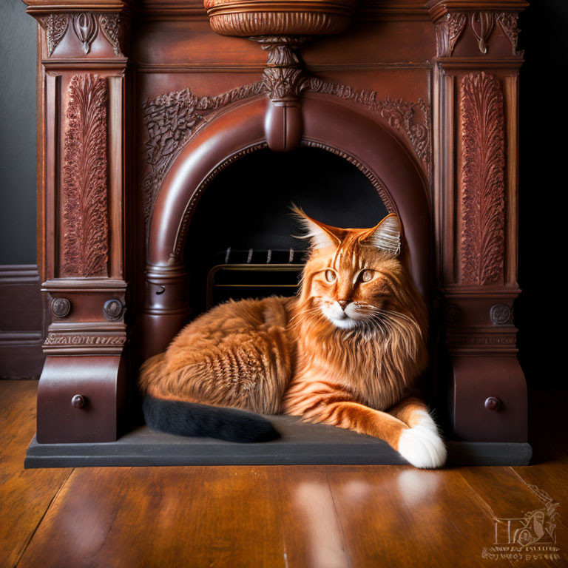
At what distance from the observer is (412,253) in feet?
7.25

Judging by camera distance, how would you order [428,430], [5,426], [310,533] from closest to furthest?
[310,533], [428,430], [5,426]

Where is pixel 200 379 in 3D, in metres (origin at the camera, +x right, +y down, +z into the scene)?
(-0.28, 0.33, 2.11)

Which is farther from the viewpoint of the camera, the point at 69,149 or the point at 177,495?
the point at 69,149

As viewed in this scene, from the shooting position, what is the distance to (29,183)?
2.89 metres

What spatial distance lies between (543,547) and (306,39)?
1.72 m

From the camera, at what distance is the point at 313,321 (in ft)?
7.08

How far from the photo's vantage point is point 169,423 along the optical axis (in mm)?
2055

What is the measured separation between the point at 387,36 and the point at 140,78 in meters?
0.90

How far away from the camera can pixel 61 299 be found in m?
2.16

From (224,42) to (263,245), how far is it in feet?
2.85

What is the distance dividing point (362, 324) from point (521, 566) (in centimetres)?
88

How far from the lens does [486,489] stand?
6.06 ft

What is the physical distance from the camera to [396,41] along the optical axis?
7.27 feet

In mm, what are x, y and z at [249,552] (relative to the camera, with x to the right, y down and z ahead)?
(-84, 656, 1515)

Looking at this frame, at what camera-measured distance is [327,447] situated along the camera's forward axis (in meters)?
2.00

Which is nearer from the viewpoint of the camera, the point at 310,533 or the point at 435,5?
the point at 310,533

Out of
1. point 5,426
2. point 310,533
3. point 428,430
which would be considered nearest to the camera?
point 310,533

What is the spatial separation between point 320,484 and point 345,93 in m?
1.35

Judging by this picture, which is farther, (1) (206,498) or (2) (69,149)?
(2) (69,149)

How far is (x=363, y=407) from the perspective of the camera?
209cm

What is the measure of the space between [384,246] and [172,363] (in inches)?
32.9

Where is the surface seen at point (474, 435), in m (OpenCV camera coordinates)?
(0.65, 0.52, 2.10)
